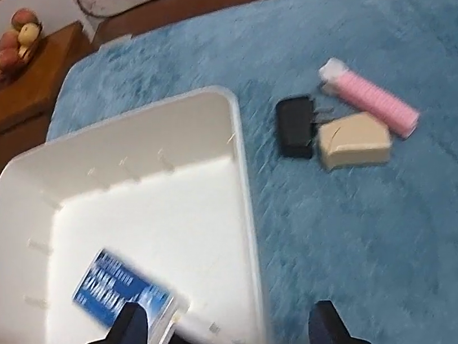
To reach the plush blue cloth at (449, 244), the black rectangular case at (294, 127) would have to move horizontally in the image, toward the right.
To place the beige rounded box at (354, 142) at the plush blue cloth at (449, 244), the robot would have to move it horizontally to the right in the image.
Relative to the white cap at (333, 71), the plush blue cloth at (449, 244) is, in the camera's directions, 3 inches right, 6 inches down and 2 inches back.
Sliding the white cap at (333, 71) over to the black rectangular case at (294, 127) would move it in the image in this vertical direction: down.
